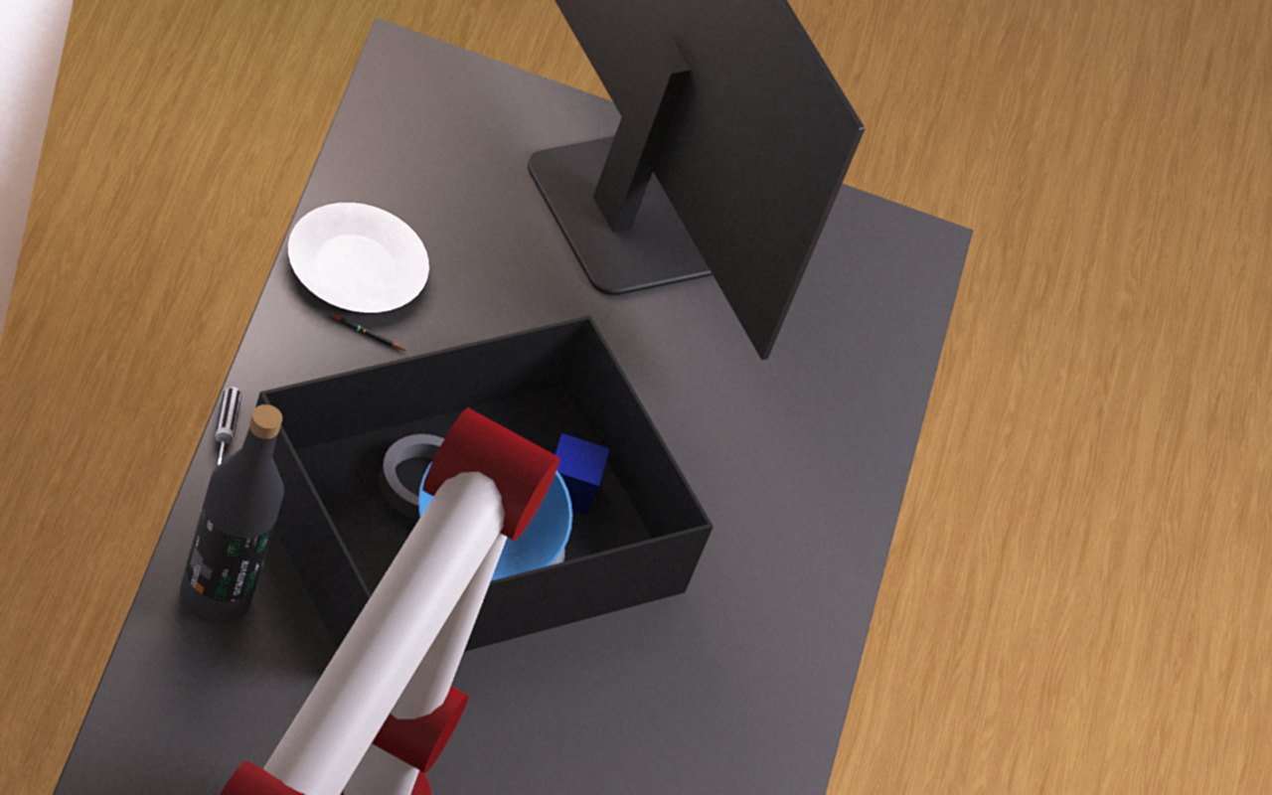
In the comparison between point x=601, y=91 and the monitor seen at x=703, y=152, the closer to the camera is the monitor seen at x=703, y=152.
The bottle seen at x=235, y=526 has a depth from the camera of 439 cm.
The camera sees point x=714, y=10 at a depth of 473 cm.
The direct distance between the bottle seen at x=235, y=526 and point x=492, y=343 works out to 44 cm.
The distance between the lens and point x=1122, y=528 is 620 cm.
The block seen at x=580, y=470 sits 469 cm from the camera.
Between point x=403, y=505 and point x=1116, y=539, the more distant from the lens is point x=1116, y=539.
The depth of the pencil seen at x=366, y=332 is 481 cm.
